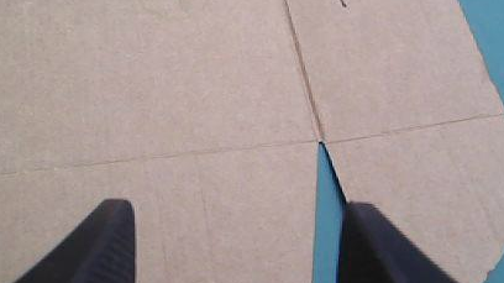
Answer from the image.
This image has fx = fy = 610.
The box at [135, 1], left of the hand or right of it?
Left, judging by the image.
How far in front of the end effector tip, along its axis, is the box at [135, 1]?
About 24.2 cm, forward only.
